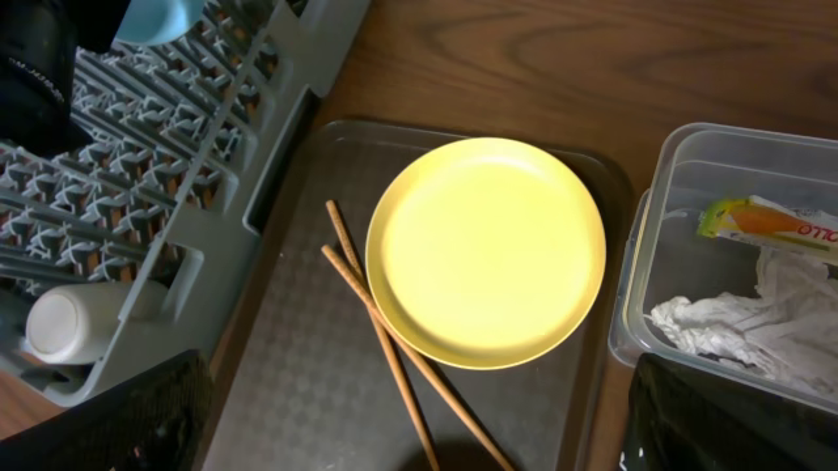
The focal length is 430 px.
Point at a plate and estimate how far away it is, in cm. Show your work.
Position in the image: (487, 236)
Edge pixels: (367, 253), (605, 253)
Span in the image = 605 - 367 = 238 px
Real span ≈ 18.6 cm
Distance = focal length * real span / span in the image = 430 * 18.6 / 238 = 33.6 cm
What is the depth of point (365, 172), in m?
0.399
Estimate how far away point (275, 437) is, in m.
0.350
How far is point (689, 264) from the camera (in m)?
0.301
